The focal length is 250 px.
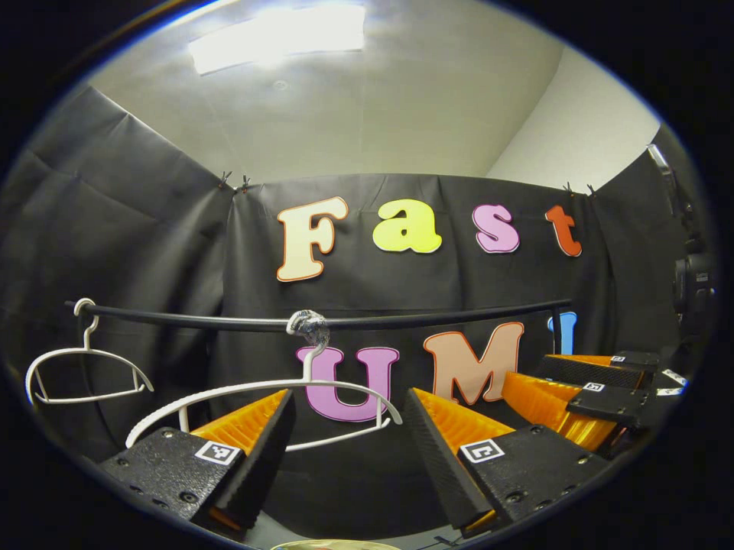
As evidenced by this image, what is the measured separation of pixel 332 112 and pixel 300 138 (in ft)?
1.49

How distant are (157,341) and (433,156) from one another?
2.83m

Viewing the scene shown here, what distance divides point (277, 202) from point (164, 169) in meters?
0.54

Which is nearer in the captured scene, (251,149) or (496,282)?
(496,282)

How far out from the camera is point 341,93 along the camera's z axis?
5.049 feet

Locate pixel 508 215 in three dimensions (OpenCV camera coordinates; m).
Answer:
(0.607, -0.286, 0.895)

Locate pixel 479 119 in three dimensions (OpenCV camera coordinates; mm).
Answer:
(1120, -1701, 1726)

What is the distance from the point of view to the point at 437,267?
80.5cm

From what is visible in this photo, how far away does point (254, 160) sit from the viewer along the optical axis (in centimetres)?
216.9

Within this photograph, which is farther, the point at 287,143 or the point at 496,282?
the point at 287,143

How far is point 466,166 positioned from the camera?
95.82 inches

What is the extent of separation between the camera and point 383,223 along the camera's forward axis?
0.90m

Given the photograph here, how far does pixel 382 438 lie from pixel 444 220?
885 mm

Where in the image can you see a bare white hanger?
(229, 391)

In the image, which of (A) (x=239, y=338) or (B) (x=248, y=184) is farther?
(B) (x=248, y=184)

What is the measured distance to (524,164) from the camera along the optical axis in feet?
5.49

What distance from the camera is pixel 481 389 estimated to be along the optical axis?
59.3 centimetres

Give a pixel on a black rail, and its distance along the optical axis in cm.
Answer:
(443, 316), 29.5 cm

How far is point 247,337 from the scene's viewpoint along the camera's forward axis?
713 mm
